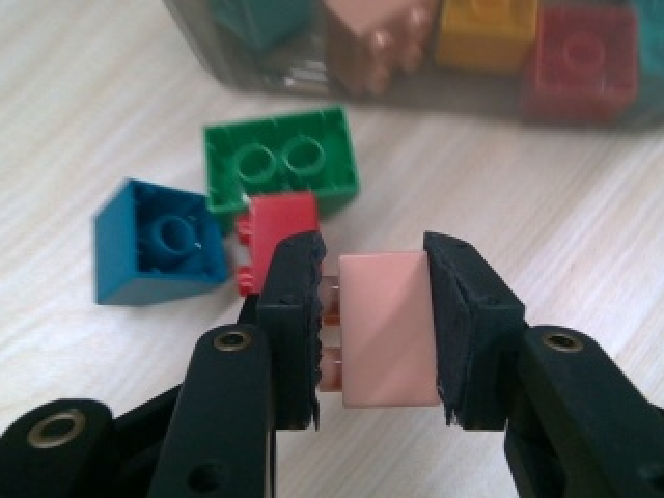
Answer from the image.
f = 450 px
| depth at the green brick at pixel (283, 171) | 150 mm. |
| farther of the pink brick at pixel (386, 328) and the spot at (262, 90) | The spot at (262, 90). |
| the blue brick at pixel (154, 243) camera range | 139 mm. |
| measured distance the spot at (625, 164) to the red brick at pixel (279, 223) | 135 mm. |
| depth reading for the red brick at pixel (279, 223) | 114 mm. |
| estimated depth of the spot at (140, 42) | 196 mm. |
| farther one between the spot at (461, 270) and the spot at (320, 173) | The spot at (320, 173). |
| the spot at (625, 164) z-depth | 166 mm. |
